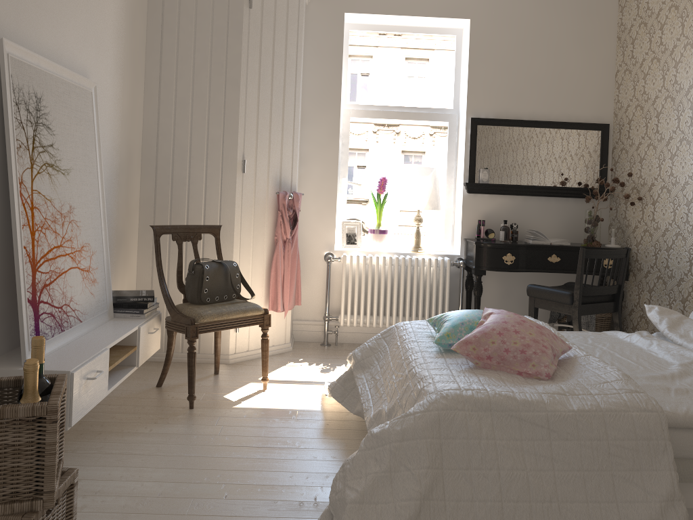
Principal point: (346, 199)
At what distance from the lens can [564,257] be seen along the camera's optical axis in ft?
13.6

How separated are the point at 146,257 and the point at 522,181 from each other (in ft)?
9.03

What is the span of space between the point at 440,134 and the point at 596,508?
3387mm

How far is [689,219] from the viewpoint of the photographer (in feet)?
11.6

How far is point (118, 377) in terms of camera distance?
8.70ft

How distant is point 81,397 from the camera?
2.17 m

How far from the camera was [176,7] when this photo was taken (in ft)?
12.5

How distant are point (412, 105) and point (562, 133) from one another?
1.17 meters

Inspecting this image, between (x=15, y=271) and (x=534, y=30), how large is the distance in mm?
3855

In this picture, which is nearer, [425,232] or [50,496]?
[50,496]

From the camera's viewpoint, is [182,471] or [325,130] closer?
[182,471]

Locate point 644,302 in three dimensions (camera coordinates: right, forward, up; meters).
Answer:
(1.99, 3.99, -0.68)

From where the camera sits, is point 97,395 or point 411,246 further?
point 411,246

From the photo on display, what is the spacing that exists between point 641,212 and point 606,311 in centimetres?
82

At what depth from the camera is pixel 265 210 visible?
4.01 m

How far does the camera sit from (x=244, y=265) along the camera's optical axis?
3.89 metres

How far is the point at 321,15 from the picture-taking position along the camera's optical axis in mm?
4475

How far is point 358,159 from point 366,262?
863 millimetres

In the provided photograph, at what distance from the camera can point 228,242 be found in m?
3.82

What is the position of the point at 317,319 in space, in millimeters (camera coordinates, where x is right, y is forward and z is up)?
(-221, 4488, -897)

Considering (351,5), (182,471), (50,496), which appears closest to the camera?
(50,496)

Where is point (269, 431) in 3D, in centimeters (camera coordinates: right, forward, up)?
(-35, 275, -107)

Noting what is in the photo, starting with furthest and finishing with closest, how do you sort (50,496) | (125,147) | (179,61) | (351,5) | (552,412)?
(351,5)
(179,61)
(125,147)
(552,412)
(50,496)
